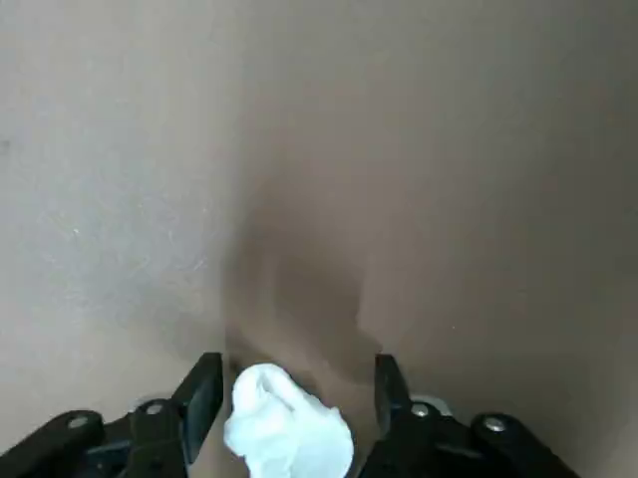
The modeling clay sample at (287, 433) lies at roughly fourteen centimetres from the camera.
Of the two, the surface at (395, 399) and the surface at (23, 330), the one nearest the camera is the surface at (395, 399).
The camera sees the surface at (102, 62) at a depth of thirteen centimetres.
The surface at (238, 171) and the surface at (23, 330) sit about twelve centimetres from each other.
